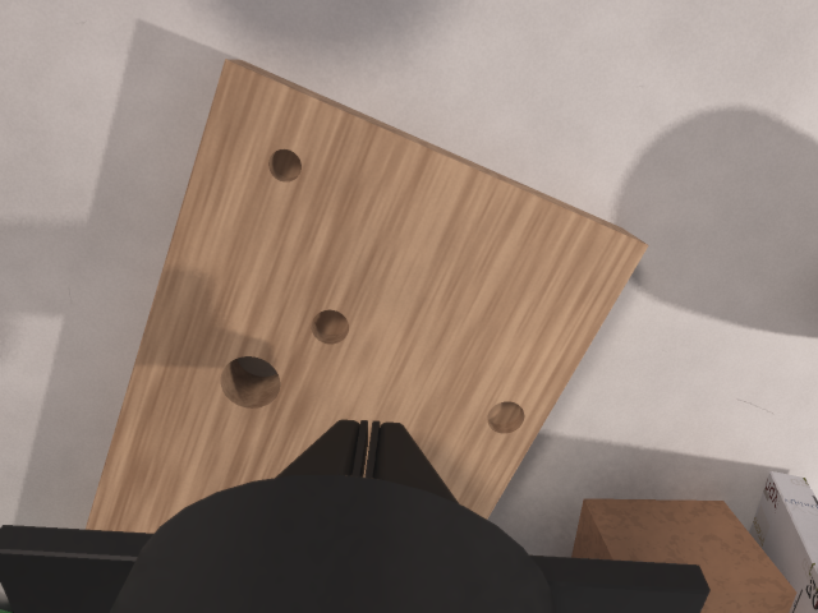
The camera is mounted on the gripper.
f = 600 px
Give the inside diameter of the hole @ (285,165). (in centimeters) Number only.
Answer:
0.8
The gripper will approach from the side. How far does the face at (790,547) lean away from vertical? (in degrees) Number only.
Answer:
18
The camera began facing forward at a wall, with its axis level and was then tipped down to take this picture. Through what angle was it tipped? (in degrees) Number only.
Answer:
68
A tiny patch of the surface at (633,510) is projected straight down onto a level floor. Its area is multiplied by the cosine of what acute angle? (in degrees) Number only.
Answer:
90
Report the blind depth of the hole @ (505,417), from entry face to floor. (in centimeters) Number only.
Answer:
0.5
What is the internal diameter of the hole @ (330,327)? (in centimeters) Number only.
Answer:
1.1
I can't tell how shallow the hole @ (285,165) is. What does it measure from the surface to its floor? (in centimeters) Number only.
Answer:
0.7
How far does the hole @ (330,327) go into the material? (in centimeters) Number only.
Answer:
0.7
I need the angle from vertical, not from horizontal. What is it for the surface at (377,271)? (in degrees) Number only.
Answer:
90
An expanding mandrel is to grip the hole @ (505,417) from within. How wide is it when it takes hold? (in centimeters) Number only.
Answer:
1.2
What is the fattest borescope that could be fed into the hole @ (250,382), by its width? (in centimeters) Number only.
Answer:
1.7
